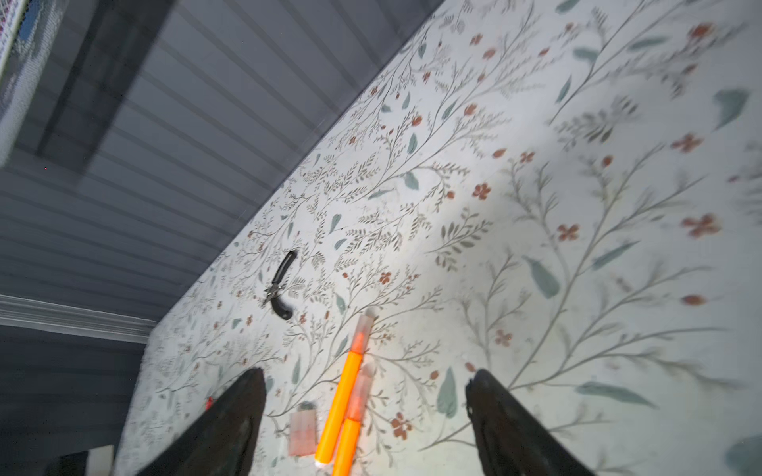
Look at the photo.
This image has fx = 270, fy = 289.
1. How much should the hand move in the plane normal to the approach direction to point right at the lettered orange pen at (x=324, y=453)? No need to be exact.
left 0.04 m; down 0.19 m
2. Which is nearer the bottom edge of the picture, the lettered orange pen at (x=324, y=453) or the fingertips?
the lettered orange pen at (x=324, y=453)
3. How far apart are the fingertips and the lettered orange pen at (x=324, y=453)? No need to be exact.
0.21 m
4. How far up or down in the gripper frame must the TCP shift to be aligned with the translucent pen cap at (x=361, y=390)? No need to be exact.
down 0.15 m
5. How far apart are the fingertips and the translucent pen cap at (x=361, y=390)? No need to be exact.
0.18 m
